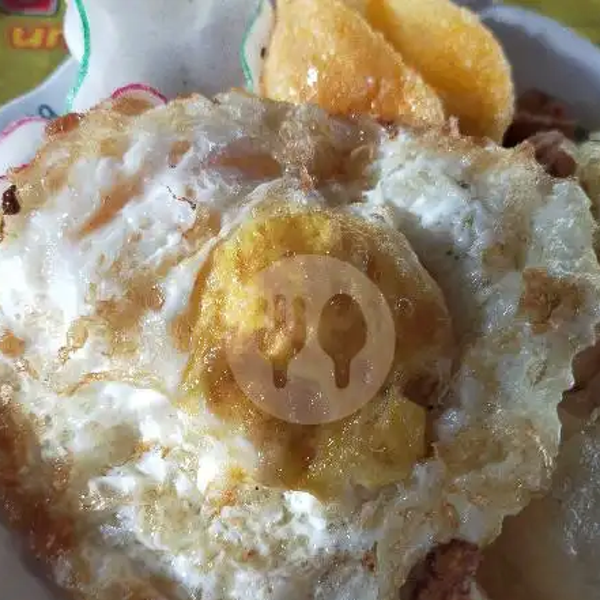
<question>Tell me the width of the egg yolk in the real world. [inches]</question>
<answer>about 1.7 inches</answer>
